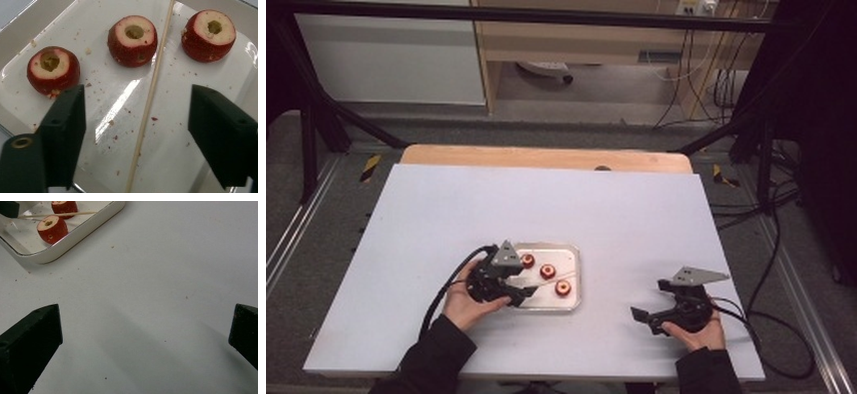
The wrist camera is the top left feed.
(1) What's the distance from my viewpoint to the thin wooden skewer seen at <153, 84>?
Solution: 138 millimeters
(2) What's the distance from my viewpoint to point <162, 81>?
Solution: 139 millimeters
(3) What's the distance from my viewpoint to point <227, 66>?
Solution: 147 millimeters
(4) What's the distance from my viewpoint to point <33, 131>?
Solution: 120 millimeters
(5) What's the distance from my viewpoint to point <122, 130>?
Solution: 125 millimeters
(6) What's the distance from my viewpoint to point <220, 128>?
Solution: 73 millimeters
